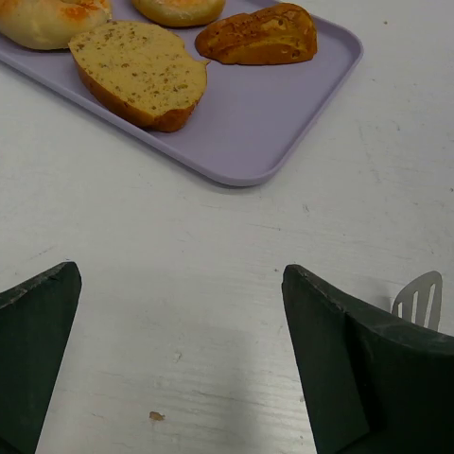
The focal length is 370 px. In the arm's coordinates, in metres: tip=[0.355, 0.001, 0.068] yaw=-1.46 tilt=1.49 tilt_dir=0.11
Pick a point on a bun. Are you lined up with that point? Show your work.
Bun: pixel (40, 19)
Spot straight below the gripper: (172, 324)
Error right in the image ≈ -0.115 m
Error up in the image ≈ 0.225 m
Image right, in the arm's axes = (cos(yaw), sin(yaw)) = (cos(-1.46), sin(-1.46)) = (0.111, -0.994)
Image up, in the arm's axes = (-sin(yaw), cos(yaw)) = (0.994, 0.111)
Move = error right * image right + error up * image up = -0.115 * (0.111, -0.994) + 0.225 * (0.994, 0.111) = (0.211, 0.139) m
New position = tip + move = (0.355, 0.001) + (0.211, 0.139) = (0.566, 0.140) m
Distance to move = sqrt(0.211^2 + 0.139^2) = 0.253 m
Lined up (within 0.02 m)? 0.253 >= 0.02, so no
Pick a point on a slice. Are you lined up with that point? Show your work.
Slice: pixel (141, 71)
Spot straight below the gripper: (172, 324)
Error right in the image ≈ -0.031 m
Error up in the image ≈ 0.172 m
Image right, in the arm's axes = (cos(yaw), sin(yaw)) = (cos(-1.46), sin(-1.46)) = (0.111, -0.994)
Image up, in the arm's axes = (-sin(yaw), cos(yaw)) = (0.994, 0.111)
Move = error right * image right + error up * image up = -0.031 * (0.111, -0.994) + 0.172 * (0.994, 0.111) = (0.168, 0.050) m
New position = tip + move = (0.355, 0.001) + (0.168, 0.050) = (0.523, 0.051) m
Distance to move = sqrt(0.168^2 + 0.050^2) = 0.175 m
Lined up (within 0.02 m)? 0.175 >= 0.02, so no
